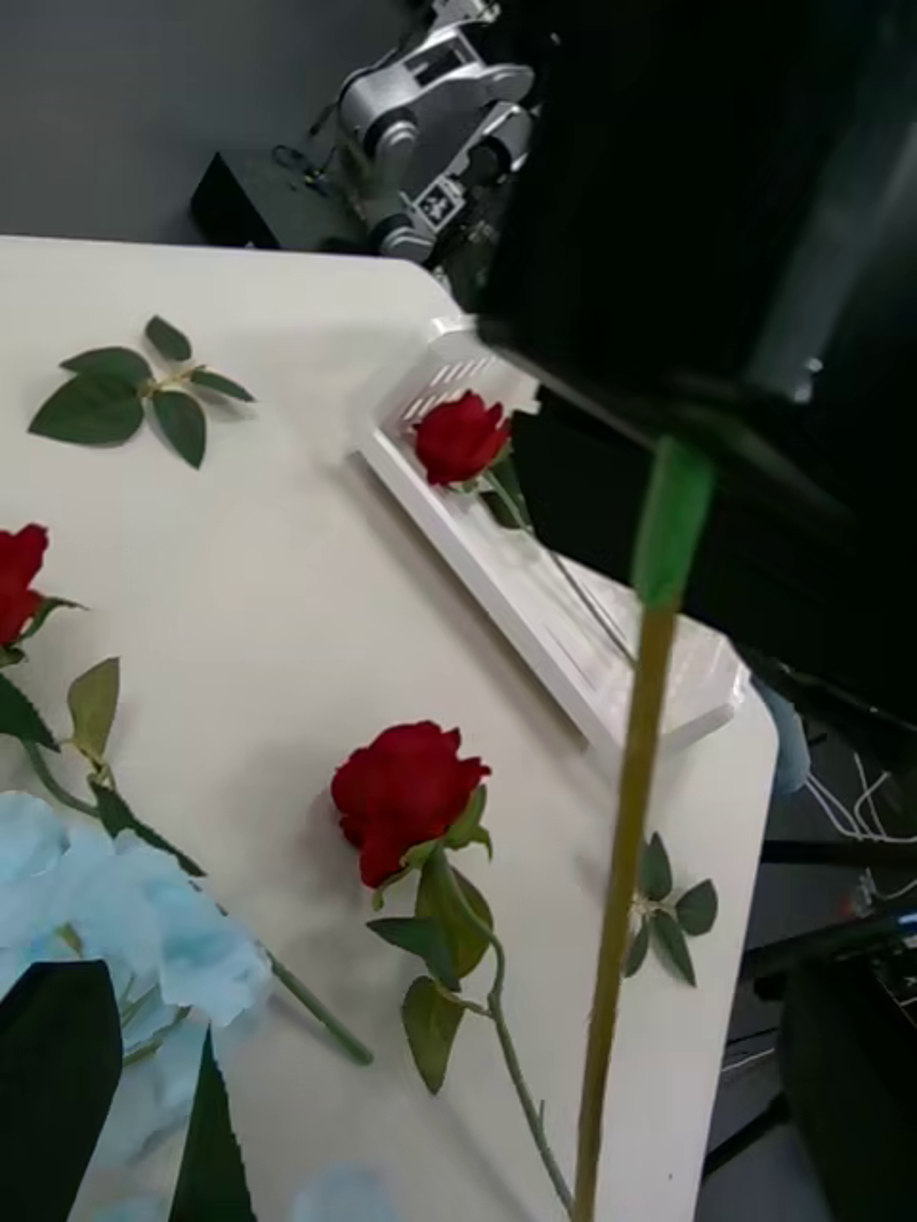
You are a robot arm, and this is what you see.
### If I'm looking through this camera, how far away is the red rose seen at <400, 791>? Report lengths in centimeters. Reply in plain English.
The red rose seen at <400, 791> appears at a camera distance of 37.3 cm.

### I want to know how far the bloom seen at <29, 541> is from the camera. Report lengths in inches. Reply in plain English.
From where the picture was taken, the bloom seen at <29, 541> is about 11.8 in away.

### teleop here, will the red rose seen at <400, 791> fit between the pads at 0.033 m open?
no

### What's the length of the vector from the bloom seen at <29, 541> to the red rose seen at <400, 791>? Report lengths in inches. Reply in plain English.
A straight line from the bloom seen at <29, 541> to the red rose seen at <400, 791> would be 7.9 in long.

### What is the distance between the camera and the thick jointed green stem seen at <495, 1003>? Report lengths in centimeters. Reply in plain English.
The depth of the thick jointed green stem seen at <495, 1003> is 39.7 cm.

